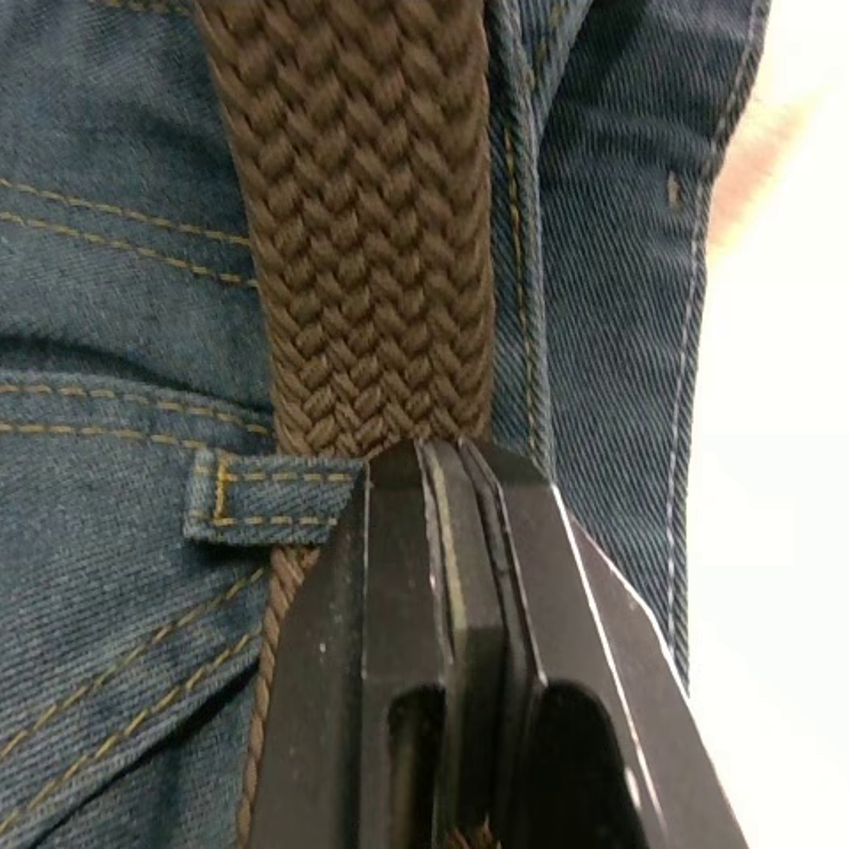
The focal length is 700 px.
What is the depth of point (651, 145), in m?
0.116
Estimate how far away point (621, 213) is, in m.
0.112
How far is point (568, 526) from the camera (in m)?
0.068
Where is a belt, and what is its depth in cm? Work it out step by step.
Pixel: (347, 213)
Endpoints: (250, 229), (489, 223)
Size in pixels = sqrt((489 - 250)**2 + (229 - 223)**2) = 239 px
Physical size ~ 2.8 cm
Distance = focal length * physical size / size in pixels = 700 * 2.8 / 239 = 8.2 cm
